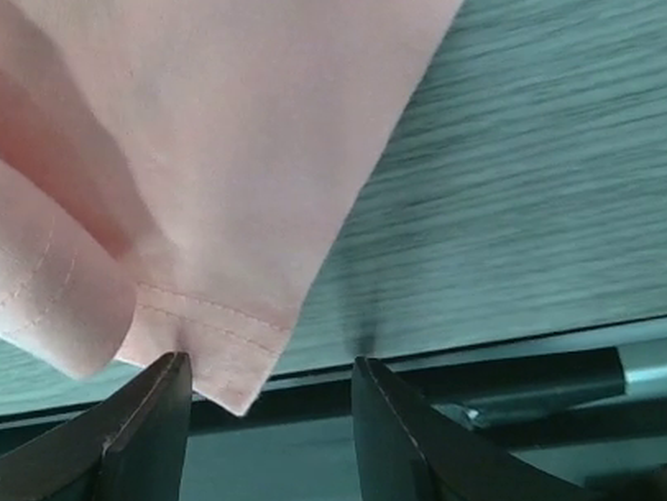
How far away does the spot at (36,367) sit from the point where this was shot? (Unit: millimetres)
The spot at (36,367) sits about 162 millimetres away.

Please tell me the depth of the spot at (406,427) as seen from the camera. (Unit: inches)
3.8 inches.

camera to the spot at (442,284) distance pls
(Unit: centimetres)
I'd estimate 13.7 centimetres.

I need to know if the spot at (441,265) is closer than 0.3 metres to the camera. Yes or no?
Yes.

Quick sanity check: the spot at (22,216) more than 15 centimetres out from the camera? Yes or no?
No.

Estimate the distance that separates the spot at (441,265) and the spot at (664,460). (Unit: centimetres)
My estimate is 8.1 centimetres.

